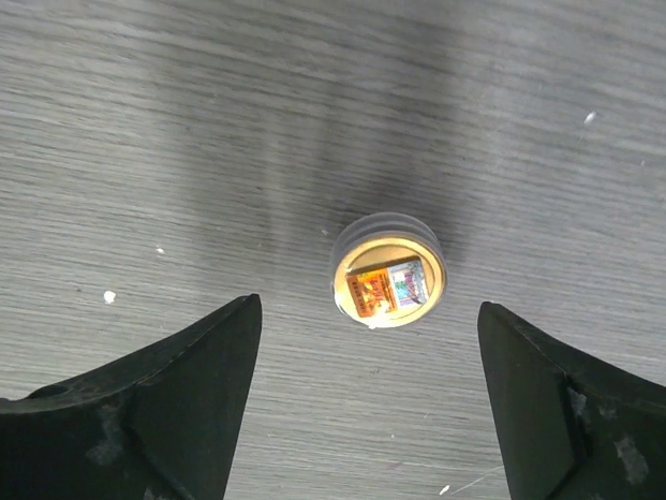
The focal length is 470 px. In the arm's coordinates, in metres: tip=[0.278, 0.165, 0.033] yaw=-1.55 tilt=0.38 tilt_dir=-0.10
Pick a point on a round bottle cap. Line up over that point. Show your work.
Round bottle cap: pixel (389, 279)
Going straight down, the gripper lands at: (364, 300)
Error right in the picture ≈ 0.008 m
Error up in the picture ≈ 0.008 m
Picture right, in the arm's axes = (cos(yaw), sin(yaw)) = (cos(-1.55), sin(-1.55)) = (0.021, -1.000)
Picture up, in the arm's axes = (-sin(yaw), cos(yaw)) = (1.000, 0.021)
Move = error right · picture right + error up · picture up = 0.008 · (0.021, -1.000) + 0.008 · (1.000, 0.021) = (0.008, -0.008) m
Target = tip + move = (0.278, 0.165) + (0.008, -0.008) = (0.286, 0.157) m
Distance to move = √(0.008² + (-0.008)²) = 0.011 m
Lined up to begin with (within 0.02 m)? 0.011 < 0.02, so yes
